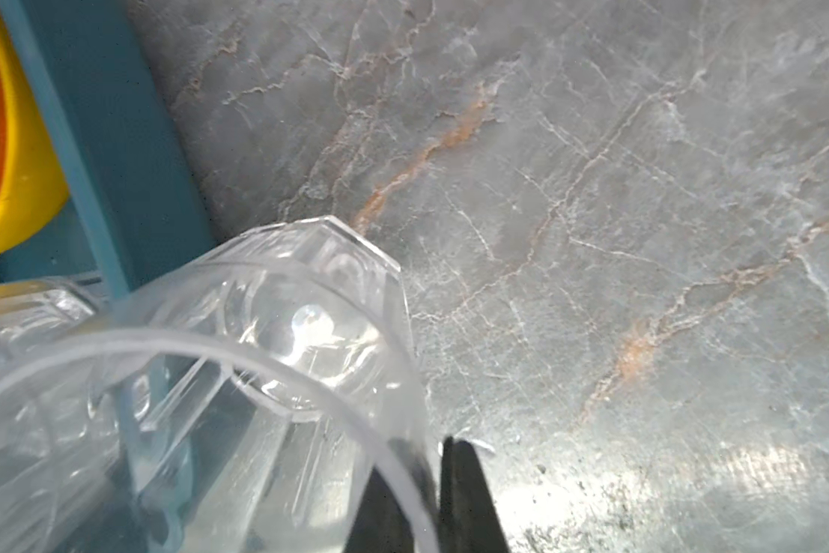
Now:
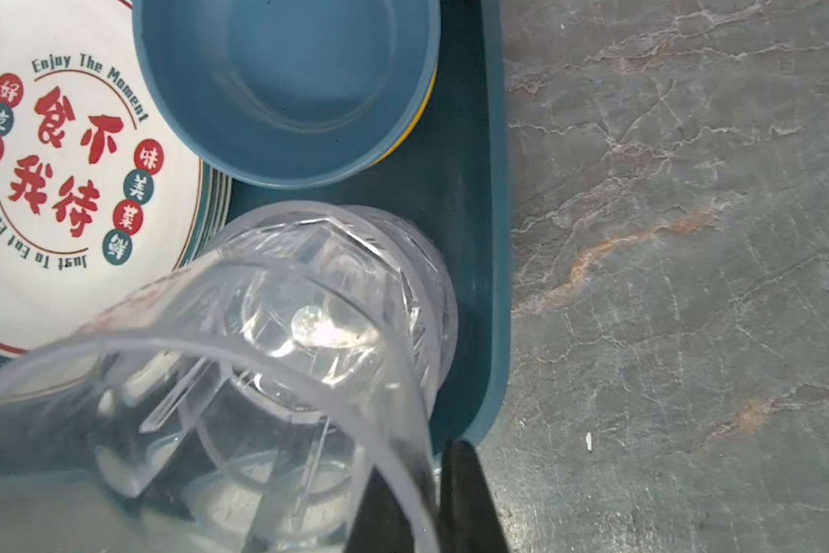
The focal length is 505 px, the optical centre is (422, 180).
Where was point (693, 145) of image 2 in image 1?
[432, 25]
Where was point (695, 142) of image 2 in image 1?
[432, 20]
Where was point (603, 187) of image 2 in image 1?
[348, 129]
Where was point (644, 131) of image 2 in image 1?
[368, 36]
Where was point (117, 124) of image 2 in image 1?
out of view
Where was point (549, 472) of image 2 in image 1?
hidden
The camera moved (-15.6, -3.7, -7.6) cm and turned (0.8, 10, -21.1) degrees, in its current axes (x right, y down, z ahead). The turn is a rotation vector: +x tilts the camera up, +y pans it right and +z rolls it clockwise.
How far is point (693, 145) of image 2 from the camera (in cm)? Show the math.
In image 1: (432, 25)
Lens distortion: small, but non-square pixels can throw off triangulation
Estimated depth ≈ 27.1 cm
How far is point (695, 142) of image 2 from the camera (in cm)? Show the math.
In image 1: (432, 20)
Lens distortion: small, but non-square pixels can throw off triangulation
Estimated depth ≈ 27.0 cm
